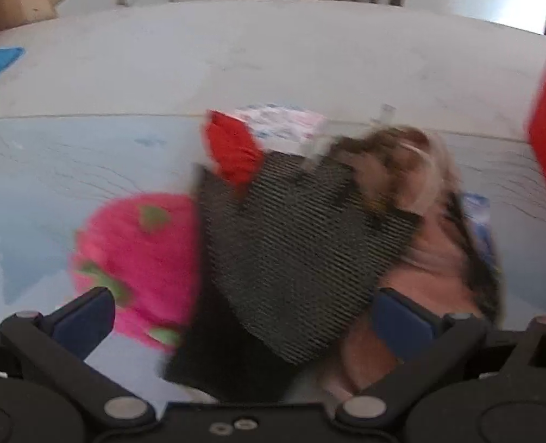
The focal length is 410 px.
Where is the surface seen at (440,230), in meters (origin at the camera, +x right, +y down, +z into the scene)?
(0.093, 0.006, 0.210)

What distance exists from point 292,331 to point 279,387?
2.6 cm

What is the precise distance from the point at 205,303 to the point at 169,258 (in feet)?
0.086

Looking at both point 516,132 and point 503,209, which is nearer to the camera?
point 503,209

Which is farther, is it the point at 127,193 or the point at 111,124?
the point at 111,124

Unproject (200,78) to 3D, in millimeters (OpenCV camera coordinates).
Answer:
(-75, -148, 392)

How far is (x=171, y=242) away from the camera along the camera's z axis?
175 mm

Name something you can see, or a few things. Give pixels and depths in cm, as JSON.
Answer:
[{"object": "counter", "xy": [158, 55], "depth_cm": 43.4}]

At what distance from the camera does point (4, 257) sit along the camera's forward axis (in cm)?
26.2

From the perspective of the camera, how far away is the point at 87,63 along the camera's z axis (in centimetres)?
44.6

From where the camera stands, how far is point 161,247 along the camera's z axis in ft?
0.562

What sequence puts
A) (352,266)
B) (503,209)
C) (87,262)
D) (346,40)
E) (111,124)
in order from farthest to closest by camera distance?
(346,40) → (111,124) → (503,209) → (352,266) → (87,262)

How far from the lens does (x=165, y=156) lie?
32.0 centimetres

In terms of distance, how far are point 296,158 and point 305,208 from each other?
4.0 cm

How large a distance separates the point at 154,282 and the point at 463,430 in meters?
0.140

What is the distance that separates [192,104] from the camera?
14.34 inches

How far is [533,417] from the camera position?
5.1cm

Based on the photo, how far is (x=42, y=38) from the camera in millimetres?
528
